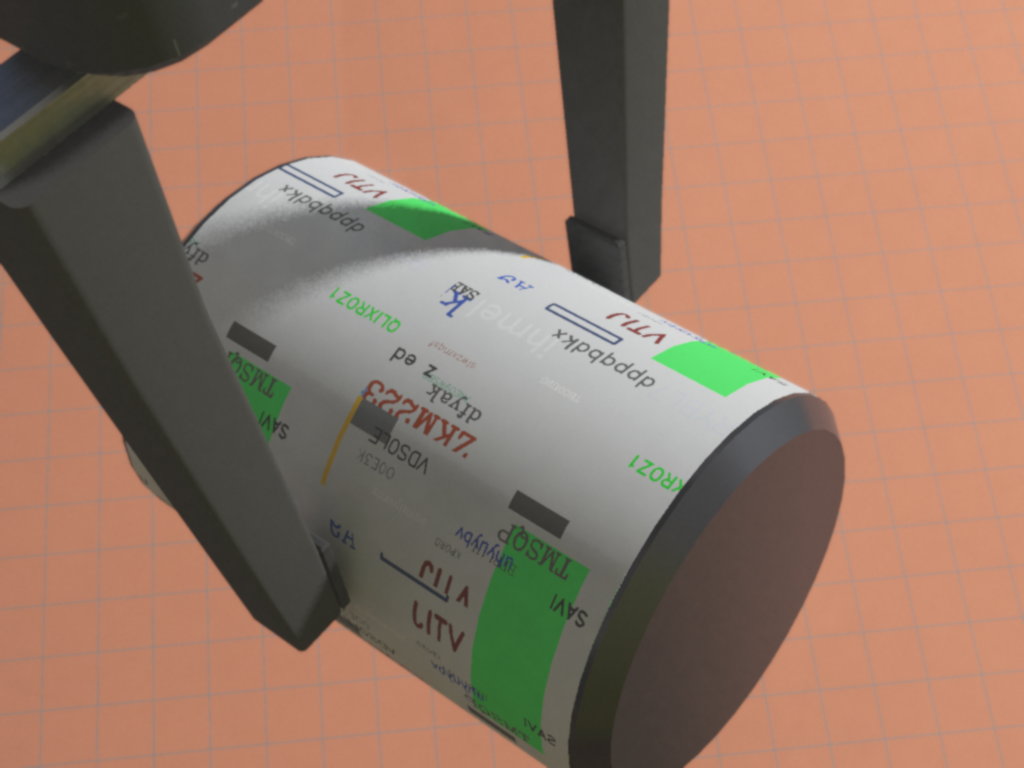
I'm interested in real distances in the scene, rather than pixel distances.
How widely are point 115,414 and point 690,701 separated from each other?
108mm

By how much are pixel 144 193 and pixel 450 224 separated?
107 mm

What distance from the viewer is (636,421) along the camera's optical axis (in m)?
0.249

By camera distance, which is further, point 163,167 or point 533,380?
point 163,167

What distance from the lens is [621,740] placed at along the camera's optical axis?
9.96 inches

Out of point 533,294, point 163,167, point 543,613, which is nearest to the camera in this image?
point 543,613

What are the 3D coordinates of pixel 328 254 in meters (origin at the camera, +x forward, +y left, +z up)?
(0.278, 0.031, 0.022)

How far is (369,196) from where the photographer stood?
293 millimetres

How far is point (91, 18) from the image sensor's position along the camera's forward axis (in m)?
0.167

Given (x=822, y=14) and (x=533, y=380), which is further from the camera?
(x=822, y=14)

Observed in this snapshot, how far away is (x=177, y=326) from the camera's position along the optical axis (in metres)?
0.204

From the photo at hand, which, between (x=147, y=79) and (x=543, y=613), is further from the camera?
(x=147, y=79)

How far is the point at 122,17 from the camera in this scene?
0.547ft

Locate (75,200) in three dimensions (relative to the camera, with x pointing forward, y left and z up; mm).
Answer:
(179, 47, 20)

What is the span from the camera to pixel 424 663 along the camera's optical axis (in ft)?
0.878

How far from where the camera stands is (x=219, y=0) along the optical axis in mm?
172

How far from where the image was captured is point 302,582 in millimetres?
256

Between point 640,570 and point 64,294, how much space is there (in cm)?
9.3

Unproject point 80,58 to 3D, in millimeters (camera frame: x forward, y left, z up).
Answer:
(171, 44, 33)

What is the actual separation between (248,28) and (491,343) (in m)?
0.474

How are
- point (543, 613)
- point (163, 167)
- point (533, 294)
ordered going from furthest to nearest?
point (163, 167), point (533, 294), point (543, 613)

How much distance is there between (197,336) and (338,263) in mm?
71
